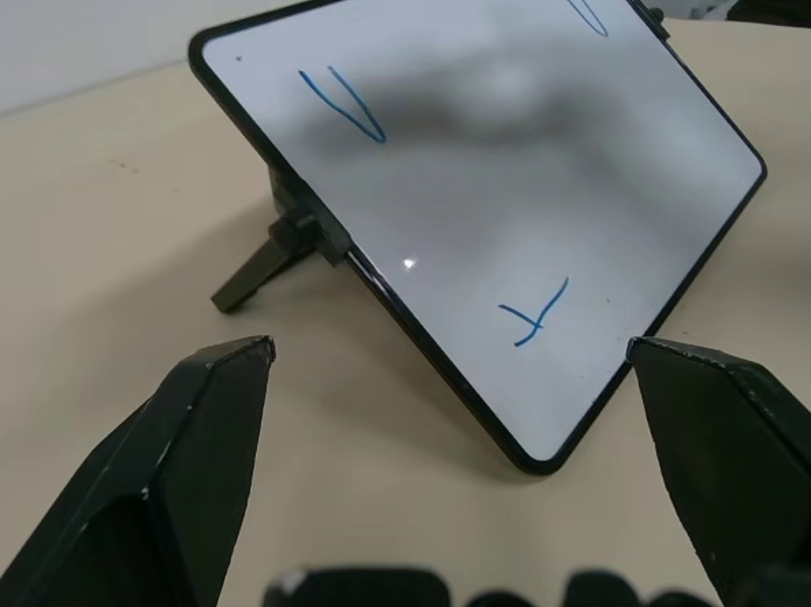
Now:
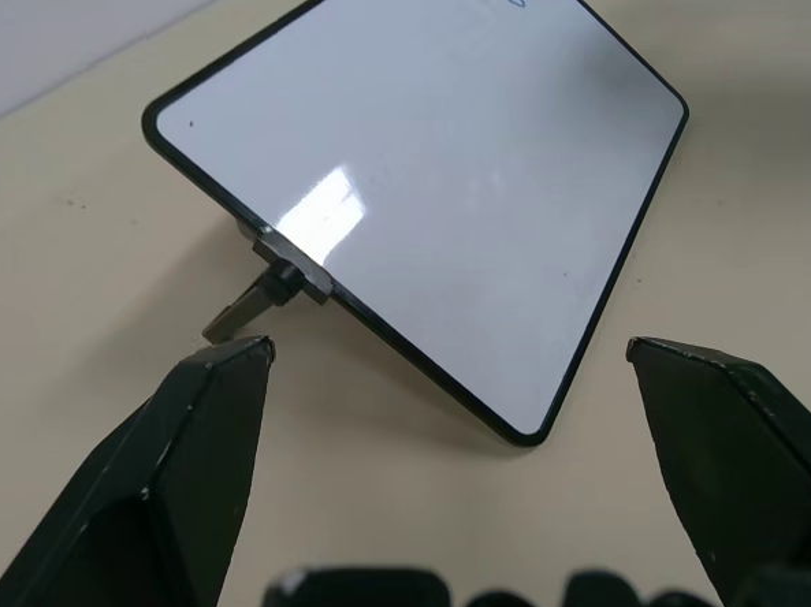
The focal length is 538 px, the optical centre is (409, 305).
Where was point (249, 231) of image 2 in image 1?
[272, 171]
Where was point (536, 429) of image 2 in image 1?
[550, 457]
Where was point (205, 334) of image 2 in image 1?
[214, 298]
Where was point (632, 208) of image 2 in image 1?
[693, 251]
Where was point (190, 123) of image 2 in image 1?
[238, 58]
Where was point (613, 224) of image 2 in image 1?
[670, 262]
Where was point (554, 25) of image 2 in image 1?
[634, 58]
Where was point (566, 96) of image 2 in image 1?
[637, 126]
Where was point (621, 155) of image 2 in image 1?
[688, 196]
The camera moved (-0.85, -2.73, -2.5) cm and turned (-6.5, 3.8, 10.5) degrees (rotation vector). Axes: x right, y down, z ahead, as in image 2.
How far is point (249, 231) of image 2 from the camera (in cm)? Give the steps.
Match in image 1: (272, 171)
Lens distortion: small
With the camera's turn undone = (272, 171) rotated by (6.5, -3.8, -10.5) degrees = (199, 133)
Disparity in y = 133 - 231 = -98 px
Pixels from centre = 133 - 305 = -172 px
Depth = (focal length * move down - pixels from centre * move ahead) / disparity = (538 * (-2.73) - (-172) * (-2.5)) / (-98) = (-1468.74 - 430) / (-98) = -1898.74 / (-98) = 19.4 cm
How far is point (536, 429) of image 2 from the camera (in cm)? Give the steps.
Match in image 1: (550, 457)
Lens distortion: small
With the camera's turn undone = (550, 457) rotated by (6.5, -3.8, -10.5) degrees = (529, 368)
Disparity in y = 368 - 429 = -61 px
Pixels from centre = 368 - 305 = 63 px
Depth = (focal length * move down - pixels from centre * move ahead) / disparity = (538 * (-2.73) - 63 * (-2.5)) / (-61) = (-1468.74 - (-157.5)) / (-61) = -1311.24 / (-61) = 21.5 cm
